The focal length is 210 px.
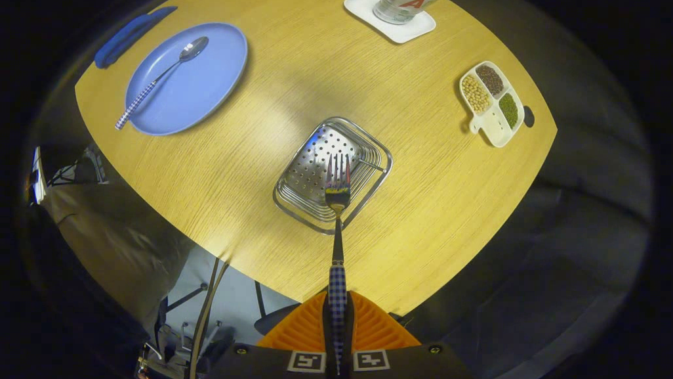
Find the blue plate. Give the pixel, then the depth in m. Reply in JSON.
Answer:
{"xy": [211, 90], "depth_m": 0.220}

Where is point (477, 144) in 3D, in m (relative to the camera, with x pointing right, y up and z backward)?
(0.234, 0.093, -0.300)

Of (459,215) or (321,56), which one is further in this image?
(459,215)

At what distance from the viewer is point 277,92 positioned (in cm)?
24.4

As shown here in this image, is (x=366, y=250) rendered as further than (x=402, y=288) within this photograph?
No

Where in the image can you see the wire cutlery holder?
[374,181]

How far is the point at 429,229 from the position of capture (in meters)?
0.32

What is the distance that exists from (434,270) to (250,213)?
339 mm

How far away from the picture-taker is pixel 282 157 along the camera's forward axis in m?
0.26

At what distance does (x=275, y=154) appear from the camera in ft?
0.86

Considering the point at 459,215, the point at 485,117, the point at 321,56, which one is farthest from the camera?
the point at 459,215

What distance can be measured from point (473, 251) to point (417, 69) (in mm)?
389

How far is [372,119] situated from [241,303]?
1302 millimetres

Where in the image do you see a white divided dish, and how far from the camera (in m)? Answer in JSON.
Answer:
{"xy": [493, 134], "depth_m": 0.282}

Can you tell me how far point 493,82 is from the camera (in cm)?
25.6

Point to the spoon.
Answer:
(161, 76)

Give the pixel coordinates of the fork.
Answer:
(337,241)

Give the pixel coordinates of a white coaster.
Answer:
[397, 31]

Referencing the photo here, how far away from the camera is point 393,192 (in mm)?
296

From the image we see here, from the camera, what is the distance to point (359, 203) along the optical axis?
0.29 metres

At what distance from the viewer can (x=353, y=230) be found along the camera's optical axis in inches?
11.83

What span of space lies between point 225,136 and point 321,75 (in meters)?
0.15

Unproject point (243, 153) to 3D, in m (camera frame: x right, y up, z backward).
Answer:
(-0.118, 0.055, -0.254)
